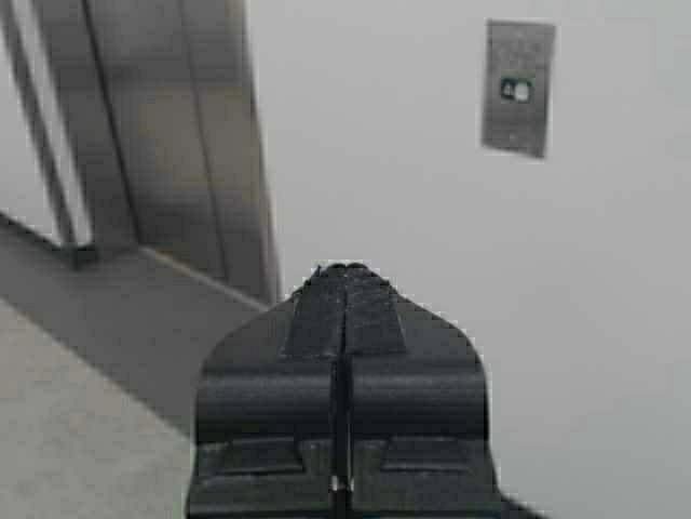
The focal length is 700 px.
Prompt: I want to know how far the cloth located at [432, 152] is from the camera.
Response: I don't see any cloth in this image.

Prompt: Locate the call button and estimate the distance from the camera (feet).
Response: [517, 90], 3.3 feet

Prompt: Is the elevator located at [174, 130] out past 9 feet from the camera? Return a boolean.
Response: false

